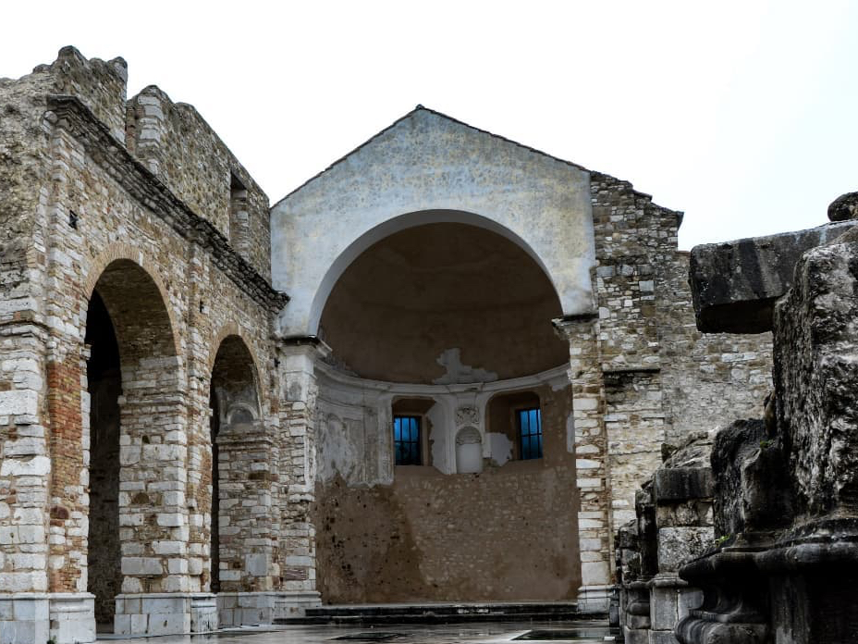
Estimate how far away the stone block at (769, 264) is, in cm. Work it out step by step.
Edges: (690, 253), (851, 226)
True size ~ 35.7 cm
Size in pixels = sqrt((851 - 690)**2 + (253 - 226)**2) = 163 px
Focal length ~ 1010 px
Distance from the camera = focal length * true size / size in pixels = 1010 * 35.7 / 163 = 221.2 cm
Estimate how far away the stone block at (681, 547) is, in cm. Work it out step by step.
Edges: (657, 542), (713, 542)
True size ~ 28.9 cm
Size in pixels = 713 - 657 = 56 px
Distance from the camera = focal length * true size / size in pixels = 1010 * 28.9 / 56 = 521.2 cm
